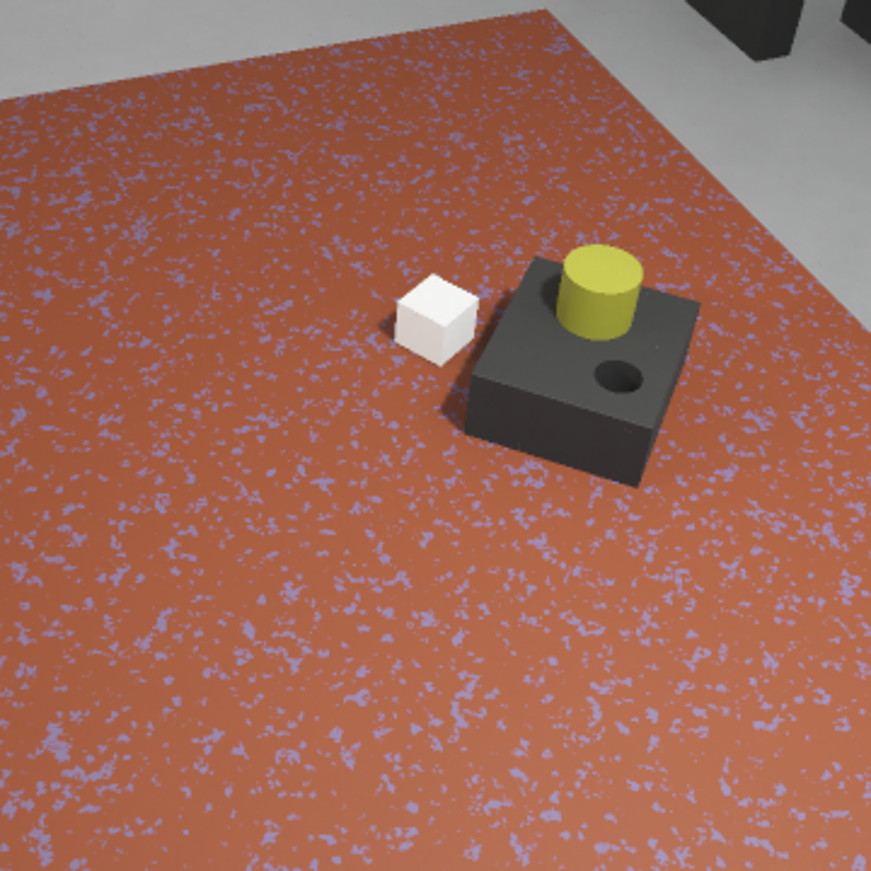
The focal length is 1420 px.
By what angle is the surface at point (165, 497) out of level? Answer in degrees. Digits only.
0
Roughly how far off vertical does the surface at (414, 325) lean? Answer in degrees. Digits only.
1
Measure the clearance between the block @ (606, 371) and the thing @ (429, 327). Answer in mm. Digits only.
20
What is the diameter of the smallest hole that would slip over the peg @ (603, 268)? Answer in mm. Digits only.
40
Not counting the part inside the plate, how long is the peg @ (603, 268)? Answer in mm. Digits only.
31
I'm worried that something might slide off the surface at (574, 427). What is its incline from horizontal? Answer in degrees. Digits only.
90
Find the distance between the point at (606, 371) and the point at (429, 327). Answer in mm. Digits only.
99
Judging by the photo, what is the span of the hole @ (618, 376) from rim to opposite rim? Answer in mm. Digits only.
25
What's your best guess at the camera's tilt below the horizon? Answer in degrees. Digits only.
44
